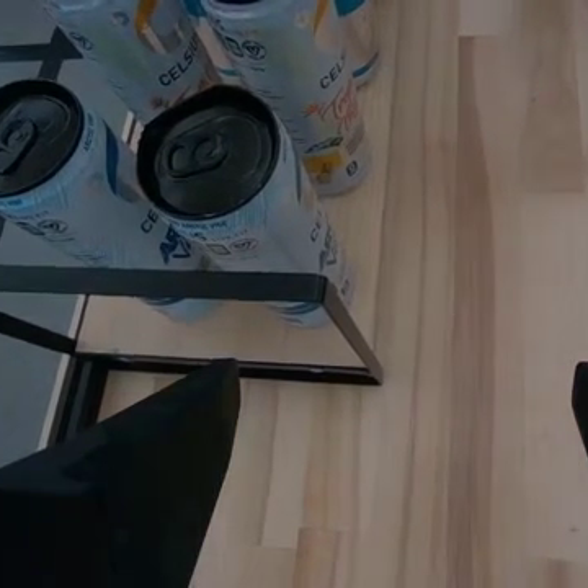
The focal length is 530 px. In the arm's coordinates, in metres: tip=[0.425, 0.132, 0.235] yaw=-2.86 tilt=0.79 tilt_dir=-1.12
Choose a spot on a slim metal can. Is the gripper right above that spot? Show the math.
Slim metal can: at (280, 35)
Where the gripper would land: (459, 489)
Error right in the image: about -0.057 m
Error up in the image: about 0.169 m
Image right, in the arm's axes = (cos(yaw), sin(yaw)) = (cos(-2.86), sin(-2.86)) = (-0.961, -0.278)
Image up, in the arm's axes = (-sin(yaw), cos(yaw)) = (0.278, -0.961)
Move = error right * image right + error up * image up = -0.057 * (-0.961, -0.278) + 0.169 * (0.278, -0.961) = (0.102, -0.147) m
New position = tip + move = (0.425, 0.132) + (0.102, -0.147) = (0.527, -0.015) m
Length of the move = sqrt(0.102^2 + (-0.147)^2) = 0.179 m
Lined up (within 0.02 m)? 0.179 >= 0.02, so no
